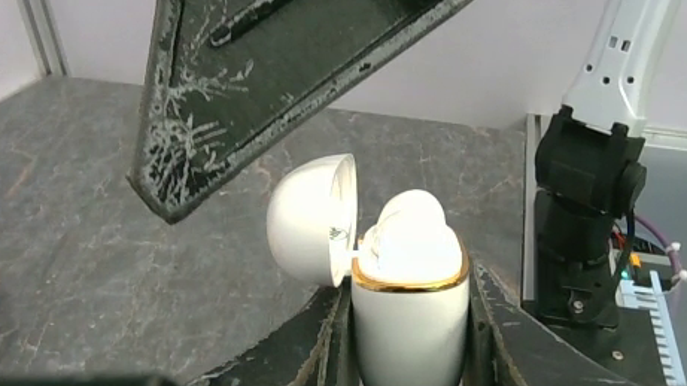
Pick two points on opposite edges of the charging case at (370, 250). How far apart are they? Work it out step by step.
Real size ≈ 5.3 cm
Edges: (308, 163), (459, 377)
Apparent size = √((459 − 308)² + (377 − 163)²) = 262 px
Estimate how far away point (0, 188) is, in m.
0.615
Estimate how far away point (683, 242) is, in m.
0.604
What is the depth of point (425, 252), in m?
0.106
